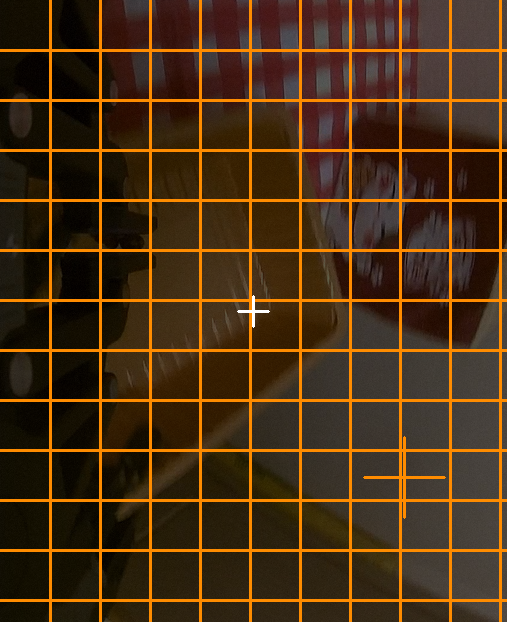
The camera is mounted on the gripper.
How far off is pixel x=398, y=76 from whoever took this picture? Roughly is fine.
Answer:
about 0.54 m
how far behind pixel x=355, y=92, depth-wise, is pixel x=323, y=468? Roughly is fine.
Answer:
about 0.91 m
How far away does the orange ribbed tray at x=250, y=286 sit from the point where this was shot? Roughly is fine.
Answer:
about 0.41 m
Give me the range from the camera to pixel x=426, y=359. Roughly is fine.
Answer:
about 0.87 m
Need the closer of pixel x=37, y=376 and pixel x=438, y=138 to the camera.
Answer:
pixel x=37, y=376
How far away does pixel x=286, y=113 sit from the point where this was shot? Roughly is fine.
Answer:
about 0.32 m
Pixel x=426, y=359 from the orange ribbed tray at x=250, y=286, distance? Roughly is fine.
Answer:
about 0.61 m
